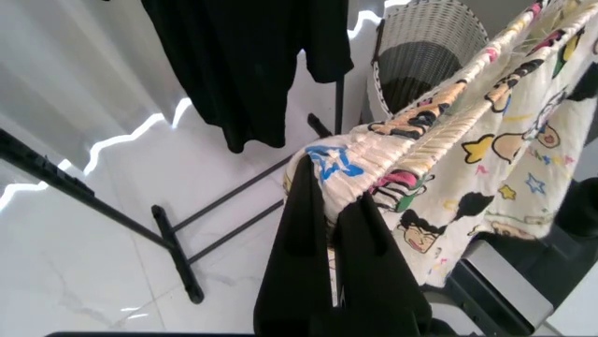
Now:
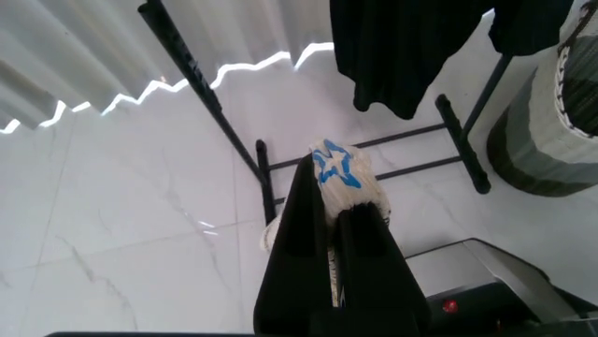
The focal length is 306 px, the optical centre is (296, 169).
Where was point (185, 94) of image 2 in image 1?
hidden
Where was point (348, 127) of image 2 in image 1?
[238, 167]
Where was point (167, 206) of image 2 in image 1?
[67, 314]
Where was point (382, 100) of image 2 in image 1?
[254, 137]
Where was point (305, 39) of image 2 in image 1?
[174, 97]
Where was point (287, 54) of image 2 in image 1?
[160, 116]
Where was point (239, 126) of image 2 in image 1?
[130, 199]
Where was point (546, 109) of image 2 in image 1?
[378, 110]
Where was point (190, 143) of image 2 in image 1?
[77, 235]
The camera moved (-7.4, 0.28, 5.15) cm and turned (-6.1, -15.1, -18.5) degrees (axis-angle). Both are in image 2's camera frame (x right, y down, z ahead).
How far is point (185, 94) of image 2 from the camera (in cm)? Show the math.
Same point in image 1: hidden, so can't triangulate
Depth by eye: about 137.8 cm
